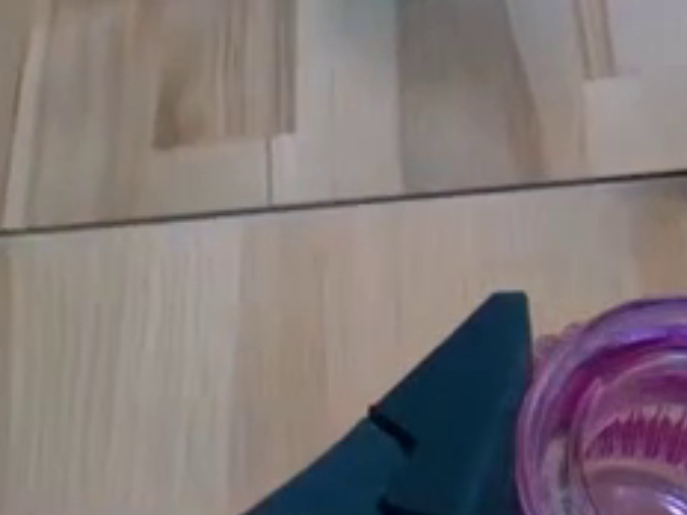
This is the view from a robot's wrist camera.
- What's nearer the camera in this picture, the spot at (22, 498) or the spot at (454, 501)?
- The spot at (454, 501)
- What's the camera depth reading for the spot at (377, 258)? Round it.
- 23 centimeters
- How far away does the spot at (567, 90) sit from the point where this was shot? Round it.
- 29 centimeters
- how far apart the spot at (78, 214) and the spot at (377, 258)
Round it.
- 12 centimeters
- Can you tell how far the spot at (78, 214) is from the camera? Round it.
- 31 centimeters
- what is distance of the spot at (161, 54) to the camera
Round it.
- 32 centimeters
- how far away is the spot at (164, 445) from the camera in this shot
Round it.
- 23 centimeters
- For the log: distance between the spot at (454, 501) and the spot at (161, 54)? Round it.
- 28 centimeters
